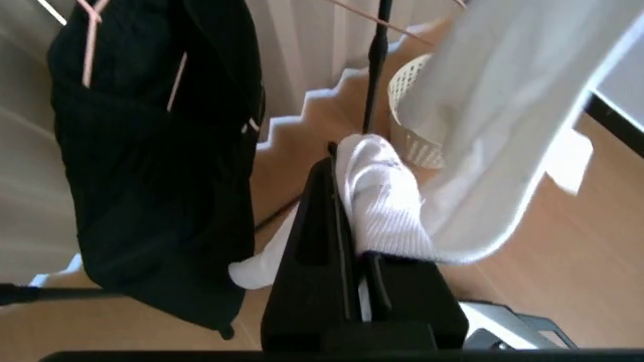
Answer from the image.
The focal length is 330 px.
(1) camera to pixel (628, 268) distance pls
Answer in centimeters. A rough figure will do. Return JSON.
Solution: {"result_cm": 116}
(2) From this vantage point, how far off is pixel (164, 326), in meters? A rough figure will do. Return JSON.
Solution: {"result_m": 1.18}
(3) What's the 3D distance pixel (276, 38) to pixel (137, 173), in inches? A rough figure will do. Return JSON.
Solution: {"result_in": 30}
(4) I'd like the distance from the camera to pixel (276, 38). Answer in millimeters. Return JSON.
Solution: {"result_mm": 945}
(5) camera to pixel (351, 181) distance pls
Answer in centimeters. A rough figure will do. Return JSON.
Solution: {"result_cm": 10}
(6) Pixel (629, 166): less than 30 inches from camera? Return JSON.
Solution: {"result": false}
